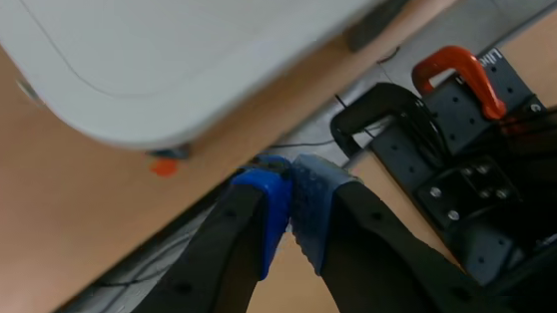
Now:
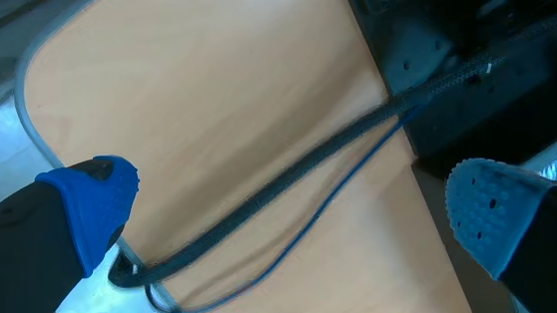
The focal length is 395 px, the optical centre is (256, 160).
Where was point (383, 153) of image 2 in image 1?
out of view
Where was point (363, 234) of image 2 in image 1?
out of view
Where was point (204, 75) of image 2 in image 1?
hidden
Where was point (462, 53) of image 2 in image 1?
[522, 245]
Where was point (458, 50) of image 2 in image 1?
[518, 244]
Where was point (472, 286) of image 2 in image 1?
out of view
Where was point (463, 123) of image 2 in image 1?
[542, 298]
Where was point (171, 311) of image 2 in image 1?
out of view
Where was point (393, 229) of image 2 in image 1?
out of view
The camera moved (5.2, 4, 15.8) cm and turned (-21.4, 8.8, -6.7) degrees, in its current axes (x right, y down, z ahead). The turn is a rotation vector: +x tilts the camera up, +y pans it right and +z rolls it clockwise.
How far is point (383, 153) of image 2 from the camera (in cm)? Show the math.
Same point in image 1: out of view, so can't triangulate
Estimated depth ≈ 32.8 cm
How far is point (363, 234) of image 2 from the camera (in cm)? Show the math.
Same point in image 1: out of view, so can't triangulate
Estimated depth ≈ 34.8 cm
